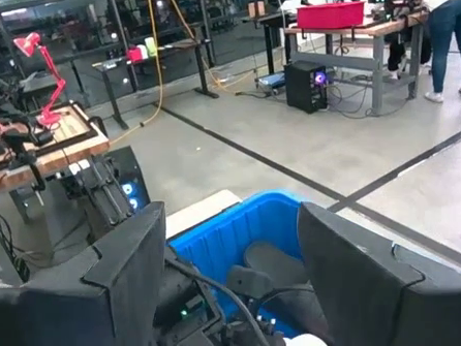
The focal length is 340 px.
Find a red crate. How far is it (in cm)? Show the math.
Position in the image: (337, 14)
Opposite edges: (298, 15), (363, 15)
Size in pixels = 363 - 298 = 65 px
True size ≈ 63.8 cm
Distance from the camera = focal length * true size / size in pixels = 340 * 63.8 / 65 = 333.7 cm
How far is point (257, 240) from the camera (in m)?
0.678
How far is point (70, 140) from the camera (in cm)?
179.7
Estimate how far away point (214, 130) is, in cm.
379.4
